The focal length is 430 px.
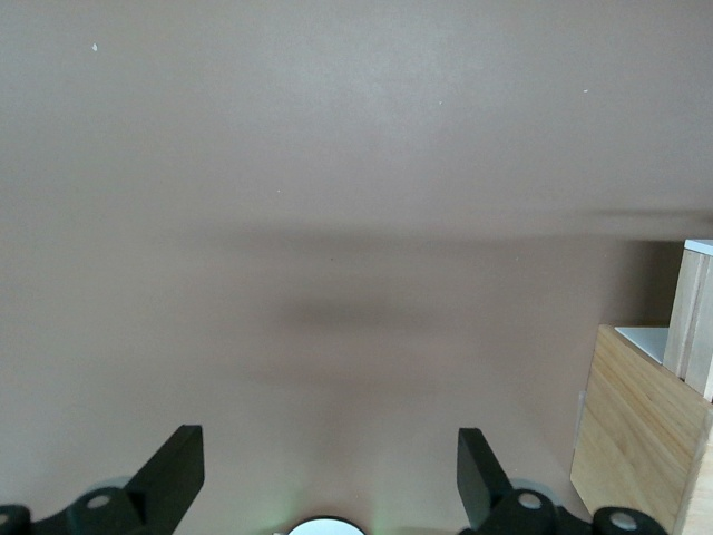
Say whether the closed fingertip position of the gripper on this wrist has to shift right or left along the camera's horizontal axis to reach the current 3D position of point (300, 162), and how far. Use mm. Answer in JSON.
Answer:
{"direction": "left", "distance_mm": 63}

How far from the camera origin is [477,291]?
572 mm

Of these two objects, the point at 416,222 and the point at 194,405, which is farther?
the point at 194,405

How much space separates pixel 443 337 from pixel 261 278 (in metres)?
0.260

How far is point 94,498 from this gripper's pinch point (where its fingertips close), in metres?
0.082

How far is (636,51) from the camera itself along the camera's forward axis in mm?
486

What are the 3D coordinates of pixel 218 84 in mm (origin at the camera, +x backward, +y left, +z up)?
(-507, 167, 222)

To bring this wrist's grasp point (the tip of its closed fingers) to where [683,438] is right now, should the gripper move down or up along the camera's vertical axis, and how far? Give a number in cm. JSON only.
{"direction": "down", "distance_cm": 10.3}

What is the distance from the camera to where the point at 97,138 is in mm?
528

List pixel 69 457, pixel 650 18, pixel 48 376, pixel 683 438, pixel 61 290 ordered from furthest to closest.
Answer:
pixel 69 457
pixel 48 376
pixel 61 290
pixel 650 18
pixel 683 438

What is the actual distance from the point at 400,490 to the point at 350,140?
525 mm

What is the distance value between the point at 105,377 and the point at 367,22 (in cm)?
59.4

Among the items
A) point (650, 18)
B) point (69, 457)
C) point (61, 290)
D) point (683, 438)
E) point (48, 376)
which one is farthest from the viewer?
point (69, 457)

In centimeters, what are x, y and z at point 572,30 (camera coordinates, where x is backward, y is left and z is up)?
(-48.1, -23.8, 27.2)

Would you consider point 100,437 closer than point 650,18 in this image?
No

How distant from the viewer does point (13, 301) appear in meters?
0.594

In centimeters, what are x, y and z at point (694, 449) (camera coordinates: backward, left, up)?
(-41.2, -32.1, -17.0)

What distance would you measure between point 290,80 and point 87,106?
0.250 meters

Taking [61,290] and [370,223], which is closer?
[370,223]

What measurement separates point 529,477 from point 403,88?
58.8 cm

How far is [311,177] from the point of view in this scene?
0.535 meters

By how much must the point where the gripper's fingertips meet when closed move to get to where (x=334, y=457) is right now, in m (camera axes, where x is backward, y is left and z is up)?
(-0.489, 0.028, -0.219)

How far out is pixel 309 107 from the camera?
0.512 m

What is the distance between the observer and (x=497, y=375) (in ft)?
1.989

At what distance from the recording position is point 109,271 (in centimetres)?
57.8

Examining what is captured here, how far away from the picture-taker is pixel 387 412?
0.628m

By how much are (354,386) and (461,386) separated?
0.152 meters
